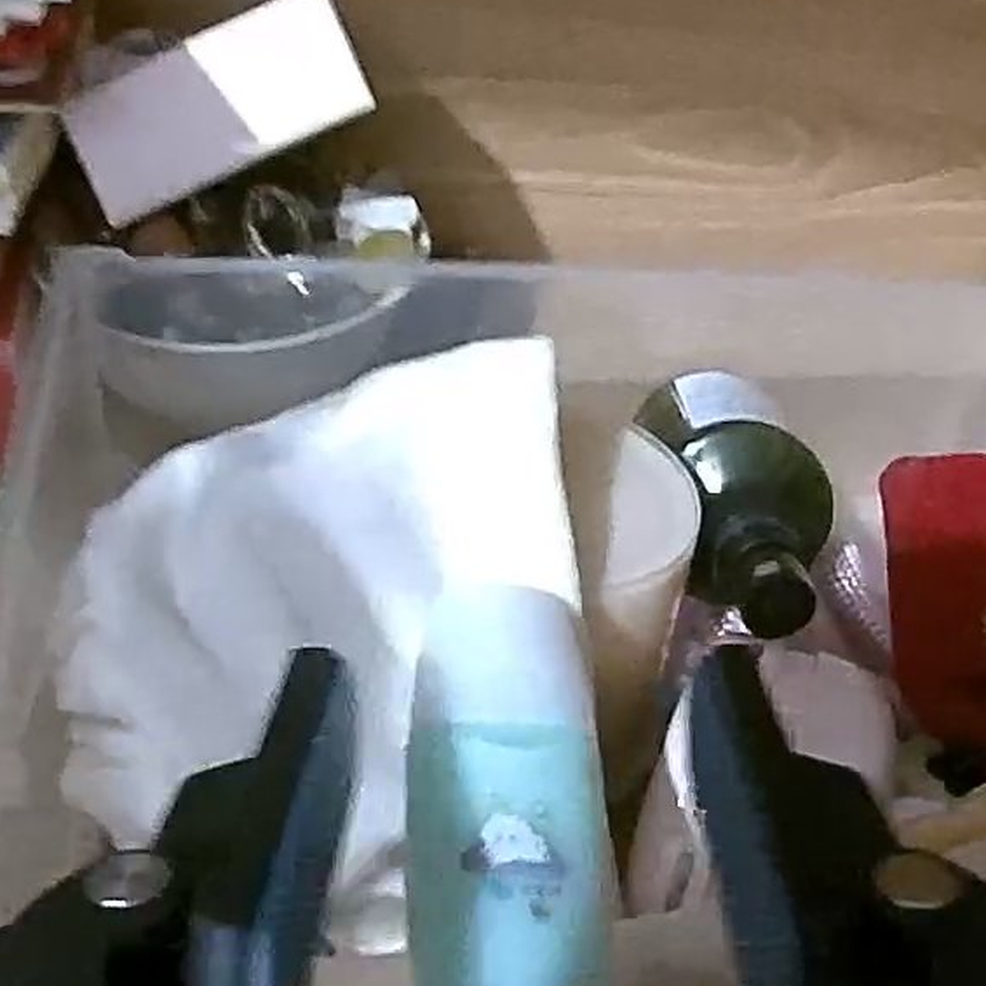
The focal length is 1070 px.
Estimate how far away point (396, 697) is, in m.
0.151
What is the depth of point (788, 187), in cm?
37.5
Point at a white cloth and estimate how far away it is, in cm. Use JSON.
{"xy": [317, 526], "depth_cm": 15.8}
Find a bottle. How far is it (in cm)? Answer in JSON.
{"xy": [511, 857], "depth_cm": 11.2}
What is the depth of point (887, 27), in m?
0.343
